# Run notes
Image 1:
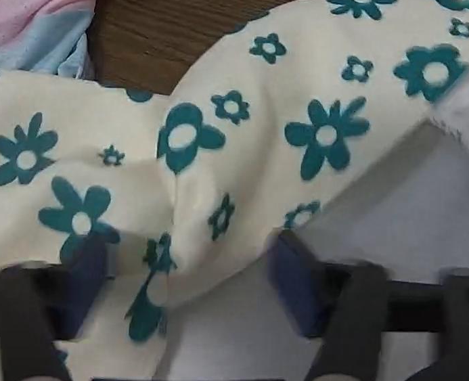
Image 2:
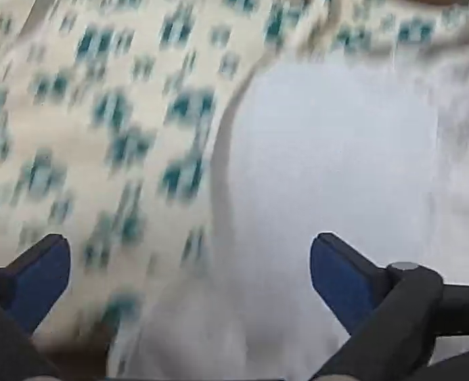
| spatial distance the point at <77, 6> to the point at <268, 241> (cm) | 28.6 |
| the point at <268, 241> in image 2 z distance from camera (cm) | 24.7 |
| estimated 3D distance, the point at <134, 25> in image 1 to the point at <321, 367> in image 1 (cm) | 19.8 |
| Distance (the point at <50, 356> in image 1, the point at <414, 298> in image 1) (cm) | 6.1 |
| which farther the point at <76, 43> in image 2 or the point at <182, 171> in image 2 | point at <76, 43> in image 2 |
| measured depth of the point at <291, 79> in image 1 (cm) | 17.5 |
